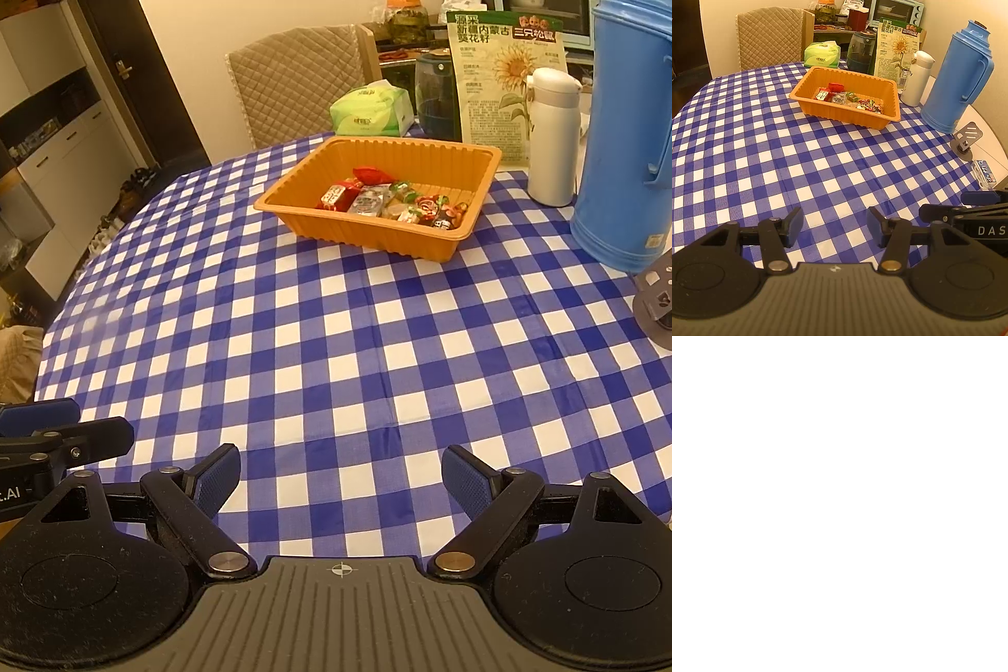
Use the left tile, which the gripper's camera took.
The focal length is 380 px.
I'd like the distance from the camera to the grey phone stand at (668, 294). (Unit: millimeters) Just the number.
267

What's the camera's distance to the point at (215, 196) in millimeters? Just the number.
650

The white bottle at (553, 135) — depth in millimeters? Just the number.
368

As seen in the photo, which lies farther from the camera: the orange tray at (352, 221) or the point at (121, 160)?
point at (121, 160)

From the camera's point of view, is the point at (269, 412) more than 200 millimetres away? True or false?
true

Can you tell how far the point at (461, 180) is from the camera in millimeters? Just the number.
490

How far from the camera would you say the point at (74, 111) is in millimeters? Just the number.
2064

